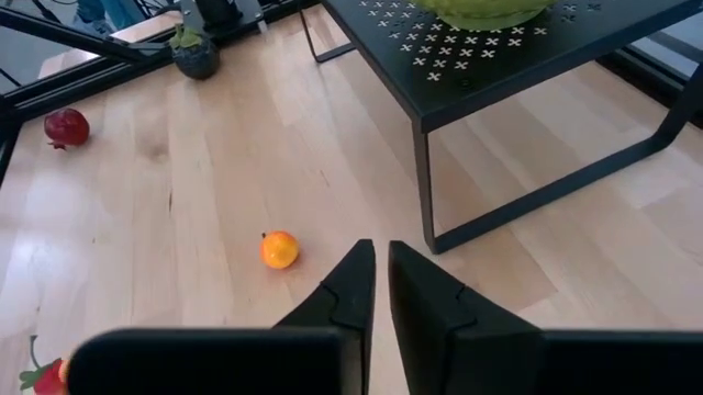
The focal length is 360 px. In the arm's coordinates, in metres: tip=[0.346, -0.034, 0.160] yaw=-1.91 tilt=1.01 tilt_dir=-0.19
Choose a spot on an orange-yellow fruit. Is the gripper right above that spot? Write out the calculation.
Orange-yellow fruit: at (279, 243)
Going straight down, the gripper lands at: (421, 368)
Error right in the picture ≈ -0.104 m
Error up in the picture ≈ 0.095 m
Picture right, in the arm's axes = (cos(yaw), sin(yaw)) = (cos(-1.91), sin(-1.91)) = (-0.333, -0.943)
Picture up, in the arm's axes = (-sin(yaw), cos(yaw)) = (0.943, -0.333)
Move = error right × picture right + error up × picture up = -0.104 × (-0.333, -0.943) + 0.095 × (0.943, -0.333) = (0.124, 0.066) m
Goal = tip + move = (0.346, -0.034) + (0.124, 0.066) = (0.470, 0.032) m
Distance to move = √(0.124² + 0.066²) = 0.140 m
Lined up (within 0.02 m)? 0.140 ≥ 0.02, so no
